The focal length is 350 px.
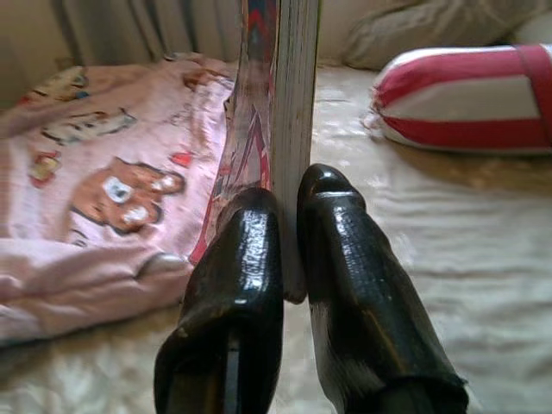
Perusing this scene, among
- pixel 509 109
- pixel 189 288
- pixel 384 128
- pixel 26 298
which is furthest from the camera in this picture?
pixel 384 128

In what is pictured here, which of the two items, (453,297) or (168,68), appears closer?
(453,297)

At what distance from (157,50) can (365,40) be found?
788 mm

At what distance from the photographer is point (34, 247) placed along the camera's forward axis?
0.418 m

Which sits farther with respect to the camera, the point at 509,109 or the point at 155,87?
the point at 155,87

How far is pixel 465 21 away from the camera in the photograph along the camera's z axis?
108.5 centimetres

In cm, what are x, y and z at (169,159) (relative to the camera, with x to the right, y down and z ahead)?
(-21.7, -9.5, 72.3)

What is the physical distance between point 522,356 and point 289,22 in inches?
18.03

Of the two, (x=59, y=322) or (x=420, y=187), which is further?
(x=420, y=187)

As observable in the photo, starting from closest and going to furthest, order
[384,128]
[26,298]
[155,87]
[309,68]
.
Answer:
[309,68] < [26,298] < [384,128] < [155,87]

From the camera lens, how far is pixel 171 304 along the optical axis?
0.444 meters

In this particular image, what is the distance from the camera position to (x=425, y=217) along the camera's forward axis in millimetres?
581

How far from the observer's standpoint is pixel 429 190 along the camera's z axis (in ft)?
2.108

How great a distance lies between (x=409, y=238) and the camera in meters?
0.541

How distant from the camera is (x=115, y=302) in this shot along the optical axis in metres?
0.413

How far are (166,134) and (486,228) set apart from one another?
68.7cm

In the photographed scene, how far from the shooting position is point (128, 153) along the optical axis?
737 millimetres

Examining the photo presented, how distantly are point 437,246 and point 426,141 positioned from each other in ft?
0.911

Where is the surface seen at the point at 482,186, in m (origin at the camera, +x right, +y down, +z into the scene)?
(0.399, -0.034, 0.646)

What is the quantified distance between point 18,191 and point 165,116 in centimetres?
38.2

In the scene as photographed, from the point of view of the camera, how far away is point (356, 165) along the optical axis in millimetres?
720

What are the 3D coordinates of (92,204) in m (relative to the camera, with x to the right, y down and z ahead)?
(-0.301, 0.001, 0.575)

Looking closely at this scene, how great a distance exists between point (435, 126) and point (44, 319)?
0.712 meters
